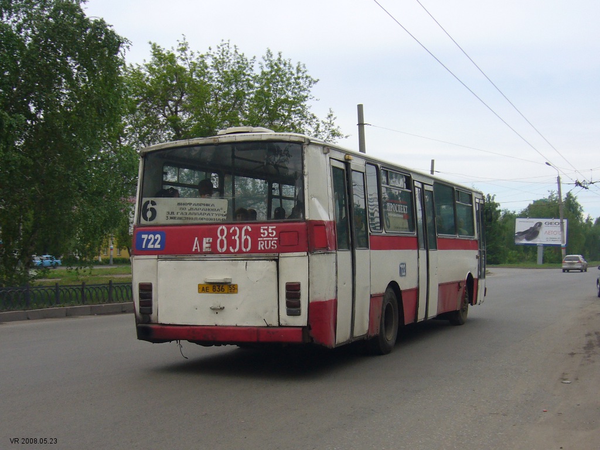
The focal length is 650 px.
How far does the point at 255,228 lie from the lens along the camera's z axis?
7.81 meters

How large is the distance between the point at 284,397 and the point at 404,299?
4.08 meters

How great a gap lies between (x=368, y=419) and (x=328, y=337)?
6.20ft

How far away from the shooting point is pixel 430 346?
1098cm

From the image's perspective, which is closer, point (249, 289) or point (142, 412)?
point (142, 412)

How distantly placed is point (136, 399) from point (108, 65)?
17.2 metres

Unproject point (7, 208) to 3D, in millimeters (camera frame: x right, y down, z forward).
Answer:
(-8982, -513, 20031)

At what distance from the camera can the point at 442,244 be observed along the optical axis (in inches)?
497

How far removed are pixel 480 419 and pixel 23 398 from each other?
455 centimetres

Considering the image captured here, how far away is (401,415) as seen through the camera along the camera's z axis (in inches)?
238

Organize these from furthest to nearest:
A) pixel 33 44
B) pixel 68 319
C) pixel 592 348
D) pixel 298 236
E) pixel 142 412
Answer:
pixel 33 44 → pixel 68 319 → pixel 592 348 → pixel 298 236 → pixel 142 412

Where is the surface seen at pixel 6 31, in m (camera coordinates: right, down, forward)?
(-8.58, -5.66, 19.06)

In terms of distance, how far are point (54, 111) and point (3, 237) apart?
4339mm

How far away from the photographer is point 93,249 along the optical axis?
22141mm

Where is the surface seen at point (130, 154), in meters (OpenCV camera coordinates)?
(-6.22, -2.59, 23.92)

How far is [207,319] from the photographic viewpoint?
7973mm

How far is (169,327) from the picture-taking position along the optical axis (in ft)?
26.5

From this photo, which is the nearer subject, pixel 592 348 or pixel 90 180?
pixel 592 348

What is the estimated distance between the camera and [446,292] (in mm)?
12883

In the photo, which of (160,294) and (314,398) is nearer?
(314,398)

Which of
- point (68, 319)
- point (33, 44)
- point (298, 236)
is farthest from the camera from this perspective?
point (33, 44)

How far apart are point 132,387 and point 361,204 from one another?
12.6ft

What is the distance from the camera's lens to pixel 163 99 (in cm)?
3812
